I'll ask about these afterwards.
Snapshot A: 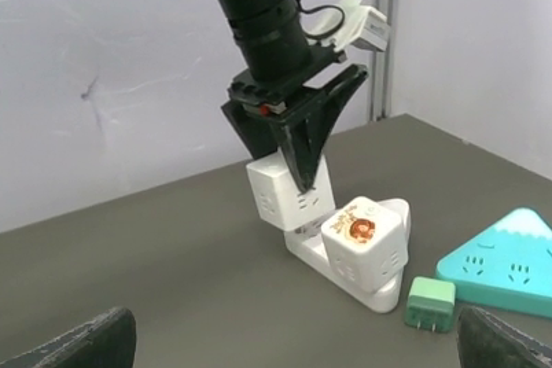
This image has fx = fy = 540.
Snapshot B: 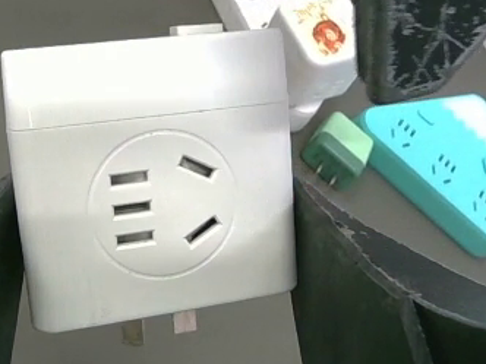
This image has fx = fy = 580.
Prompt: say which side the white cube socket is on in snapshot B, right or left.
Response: Left

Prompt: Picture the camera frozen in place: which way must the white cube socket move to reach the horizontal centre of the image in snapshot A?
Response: Left

